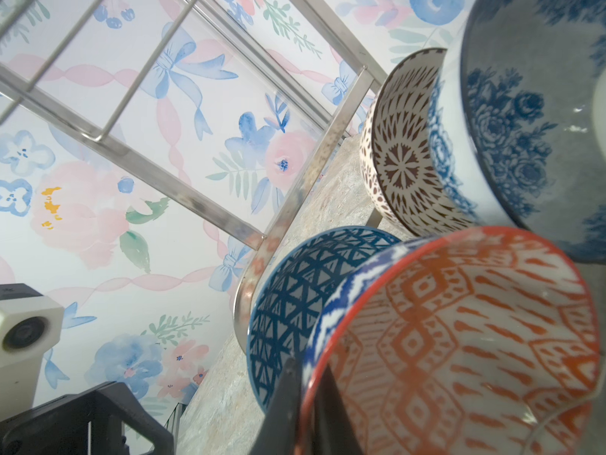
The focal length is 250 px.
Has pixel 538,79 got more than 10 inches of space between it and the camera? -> No
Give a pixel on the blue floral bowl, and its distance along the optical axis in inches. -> 513,130, 6 inches
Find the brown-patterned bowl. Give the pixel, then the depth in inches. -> 399,157, 8 inches
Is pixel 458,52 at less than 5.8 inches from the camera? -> Yes
